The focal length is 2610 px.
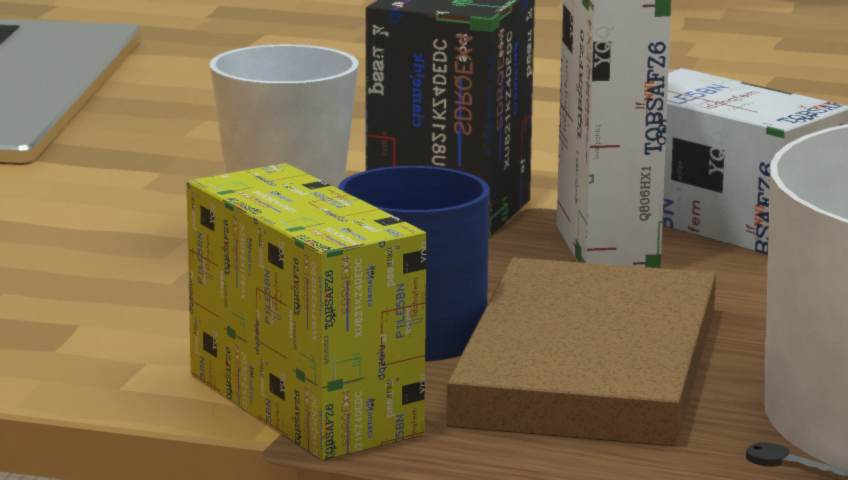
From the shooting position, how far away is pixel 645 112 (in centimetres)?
136.4

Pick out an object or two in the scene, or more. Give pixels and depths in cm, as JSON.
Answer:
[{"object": "box", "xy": [453, 92], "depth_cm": 142.9}]

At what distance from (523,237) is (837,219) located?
1.156 ft

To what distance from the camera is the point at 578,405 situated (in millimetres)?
1180

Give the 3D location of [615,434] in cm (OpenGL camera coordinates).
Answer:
(8.7, -8.8, -118.1)

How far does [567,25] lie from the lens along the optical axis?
1417mm

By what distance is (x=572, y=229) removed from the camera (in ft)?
4.669

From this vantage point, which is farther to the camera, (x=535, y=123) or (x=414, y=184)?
(x=535, y=123)

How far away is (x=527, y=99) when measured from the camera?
4.875 feet

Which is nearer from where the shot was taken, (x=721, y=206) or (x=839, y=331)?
(x=839, y=331)

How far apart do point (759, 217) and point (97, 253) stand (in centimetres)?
36.1

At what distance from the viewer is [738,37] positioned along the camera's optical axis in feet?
6.169

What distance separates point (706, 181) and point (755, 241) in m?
0.044

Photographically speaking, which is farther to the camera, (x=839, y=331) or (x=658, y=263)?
(x=658, y=263)

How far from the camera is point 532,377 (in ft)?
3.922

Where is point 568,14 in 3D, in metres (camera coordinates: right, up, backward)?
(0.078, 0.122, -1.413)

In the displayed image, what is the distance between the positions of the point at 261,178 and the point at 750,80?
0.625 metres

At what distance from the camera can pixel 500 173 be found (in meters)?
1.455
